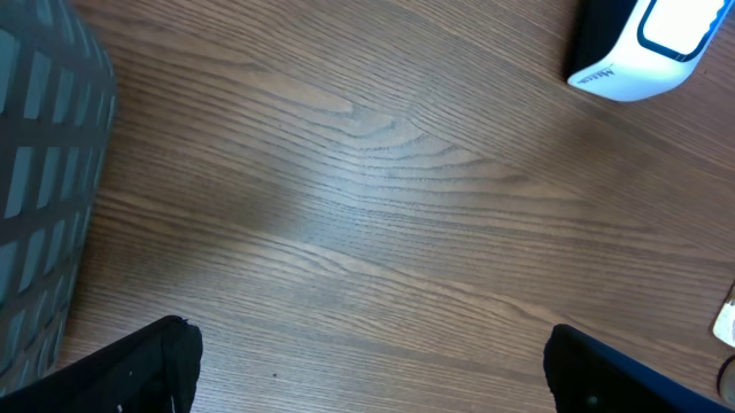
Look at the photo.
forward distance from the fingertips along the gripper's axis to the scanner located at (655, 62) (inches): 10
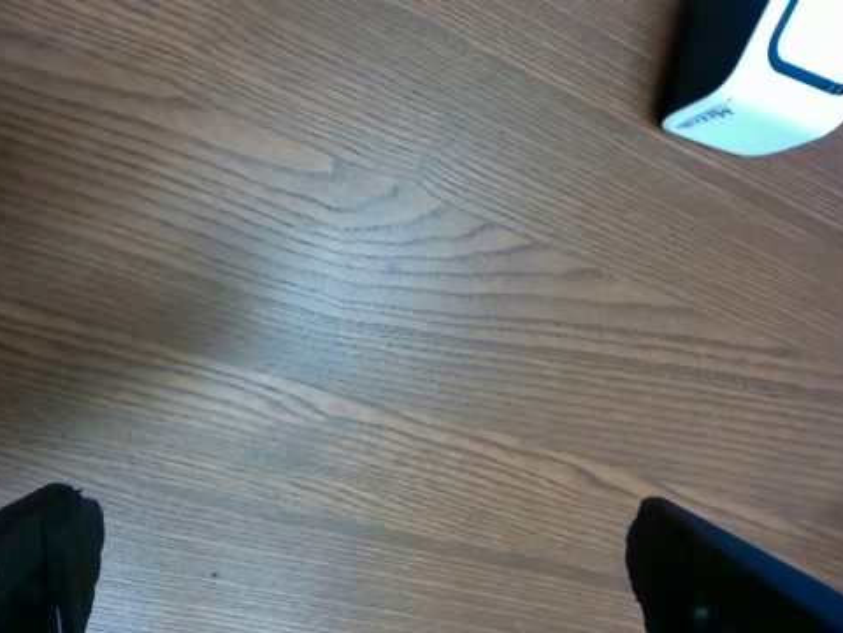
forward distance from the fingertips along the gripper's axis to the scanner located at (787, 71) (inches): 10
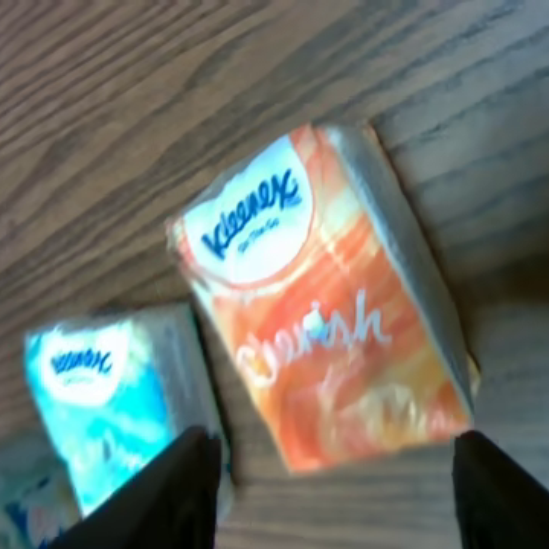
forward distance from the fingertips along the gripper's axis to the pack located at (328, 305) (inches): 1
